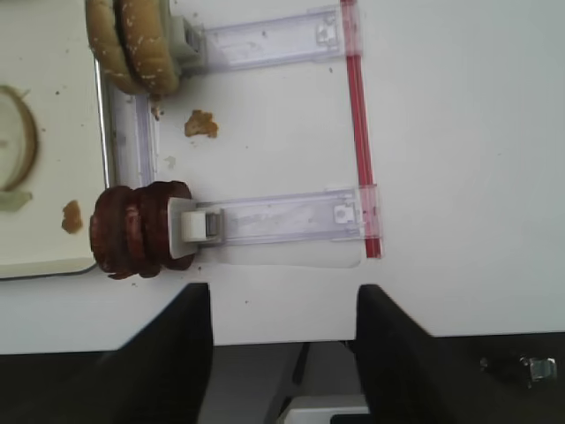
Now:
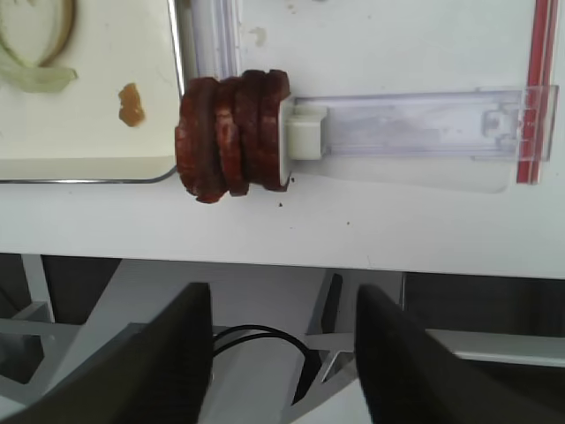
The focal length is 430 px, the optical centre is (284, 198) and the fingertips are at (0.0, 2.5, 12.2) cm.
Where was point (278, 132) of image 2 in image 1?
[167, 218]
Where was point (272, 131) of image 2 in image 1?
[165, 218]
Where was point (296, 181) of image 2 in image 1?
[203, 269]
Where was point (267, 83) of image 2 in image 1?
[166, 188]
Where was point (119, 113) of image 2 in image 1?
[62, 223]
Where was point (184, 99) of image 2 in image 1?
[100, 197]
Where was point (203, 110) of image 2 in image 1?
[116, 208]
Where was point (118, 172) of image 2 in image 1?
[55, 269]
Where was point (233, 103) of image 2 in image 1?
[139, 201]
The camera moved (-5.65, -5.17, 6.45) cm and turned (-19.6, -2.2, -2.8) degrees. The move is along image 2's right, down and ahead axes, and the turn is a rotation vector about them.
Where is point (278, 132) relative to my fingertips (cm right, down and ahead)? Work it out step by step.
Same point in image 1: (167, 218)
Lens distortion: small
Corrected for the turn = (167, 218) rotated by (19.6, 2.2, 2.8) degrees = (183, 62)
Disparity in x = 183 − 278 = -95 px
Pixels from centre = 183 − 284 = -101 px
Depth = (focal length × move right − pixels from centre × move ahead) / disparity = (430 × (-5.65) − (-101) × 6.45) / (-95) = (-2429.5 − (-651.45)) / (-95) = -1778.05 / (-95) = 18.7 cm
Right of the camera = (x − centre x) × depth / focal length = (278 − 284) × 18.7 / 430 = -0.3 cm
Down from the camera = (y − centre y) × depth / focal length = (132 − 198) × 18.7 / 430 = -2.9 cm
Offset = (right, down, depth) − fingertips = (-0.3, -2.9, 18.7) − (0.0, 2.5, 12.2) = (-0.3, -5.4, 6.5) cm
Between the fingers? no
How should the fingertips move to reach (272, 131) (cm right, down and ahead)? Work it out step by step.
Same point in image 1: (165, 218)
Lens distortion: small
Corrected for the turn = (165, 218) rotated by (19.6, 2.2, 2.8) degrees = (181, 62)
Disparity in x = 181 − 272 = -91 px
Pixels from centre = 181 − 284 = -103 px
Depth = (focal length × move right − pixels from centre × move ahead) / disparity = (430 × (-5.65) − (-103) × 6.45) / (-91) = (-2429.5 − (-664.35)) / (-91) = -1765.15 / (-91) = 19.4 cm
Right of the camera = (x − centre x) × depth / focal length = (272 − 284) × 19.4 / 430 = -0.5 cm
Down from the camera = (y − centre y) × depth / focal length = (131 − 198) × 19.4 / 430 = -3.0 cm
Offset = (right, down, depth) − fingertips = (-0.5, -3.0, 19.4) − (0.0, 2.5, 12.2) = (-0.5, -5.5, 7.2) cm
Between the fingers? no
